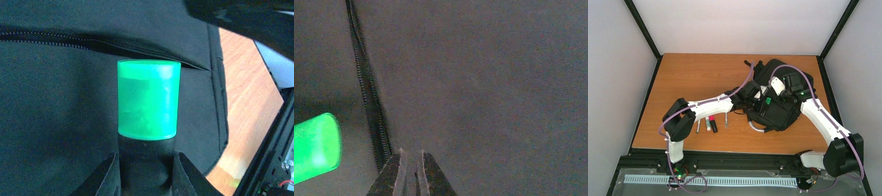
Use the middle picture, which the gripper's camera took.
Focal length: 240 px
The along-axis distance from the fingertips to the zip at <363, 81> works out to 8cm.
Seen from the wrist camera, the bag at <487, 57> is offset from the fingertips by 6cm right.
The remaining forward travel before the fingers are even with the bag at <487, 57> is 11cm.
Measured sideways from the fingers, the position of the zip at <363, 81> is 3cm left.
